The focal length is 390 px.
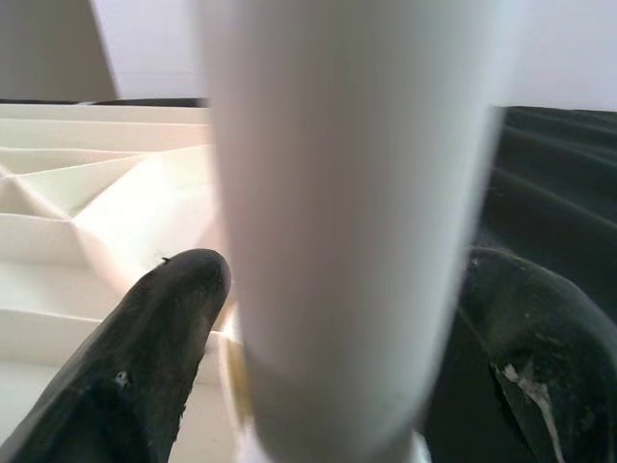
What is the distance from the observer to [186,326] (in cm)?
7.2

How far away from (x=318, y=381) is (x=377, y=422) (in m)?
0.014

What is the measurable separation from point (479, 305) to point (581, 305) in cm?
1.9

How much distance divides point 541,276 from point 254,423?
6.5 centimetres

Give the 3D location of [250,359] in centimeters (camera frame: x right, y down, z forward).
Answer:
(-1.2, 2.6, 7.6)

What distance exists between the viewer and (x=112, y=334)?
6.3cm

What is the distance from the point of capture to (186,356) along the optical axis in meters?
0.071

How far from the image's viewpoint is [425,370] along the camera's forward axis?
72 millimetres

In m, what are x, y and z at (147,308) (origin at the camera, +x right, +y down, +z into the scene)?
(-0.029, 0.014, 0.068)

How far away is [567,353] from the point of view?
0.197 ft

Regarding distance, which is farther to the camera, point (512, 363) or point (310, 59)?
point (512, 363)

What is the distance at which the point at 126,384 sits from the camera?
58 millimetres

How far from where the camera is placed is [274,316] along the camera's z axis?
6.7cm

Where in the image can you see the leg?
(347, 193)

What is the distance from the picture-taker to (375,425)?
2.69 inches
